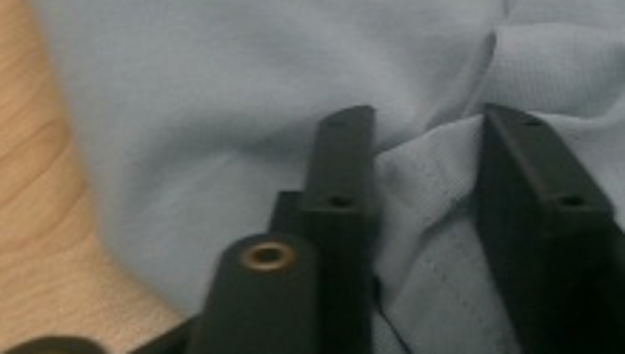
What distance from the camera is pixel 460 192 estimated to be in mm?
95

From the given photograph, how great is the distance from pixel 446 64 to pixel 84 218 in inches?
2.78

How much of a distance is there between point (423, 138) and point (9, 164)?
7.7cm

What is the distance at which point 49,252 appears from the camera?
0.375 ft

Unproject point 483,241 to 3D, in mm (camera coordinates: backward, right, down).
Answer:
(-92, 26, 10)

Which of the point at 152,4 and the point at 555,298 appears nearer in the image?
the point at 555,298

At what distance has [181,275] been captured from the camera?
0.304ft

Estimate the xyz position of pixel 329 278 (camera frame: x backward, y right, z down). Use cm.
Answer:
(-7.6, 0.2, 1.2)

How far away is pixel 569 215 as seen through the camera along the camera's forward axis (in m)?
0.069

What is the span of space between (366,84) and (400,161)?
1.5cm

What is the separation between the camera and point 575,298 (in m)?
0.073

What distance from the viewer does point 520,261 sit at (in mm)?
78

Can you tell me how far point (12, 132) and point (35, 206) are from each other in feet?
0.054

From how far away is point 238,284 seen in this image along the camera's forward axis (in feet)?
0.220

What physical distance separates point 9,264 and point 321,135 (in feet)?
0.202

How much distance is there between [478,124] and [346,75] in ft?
0.075

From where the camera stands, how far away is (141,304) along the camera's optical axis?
100mm

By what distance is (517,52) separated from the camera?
9.9 centimetres

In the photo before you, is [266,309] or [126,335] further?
[126,335]

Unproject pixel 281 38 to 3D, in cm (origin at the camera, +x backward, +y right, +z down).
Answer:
(-10.3, -0.5, -2.3)

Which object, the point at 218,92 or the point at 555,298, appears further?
the point at 218,92
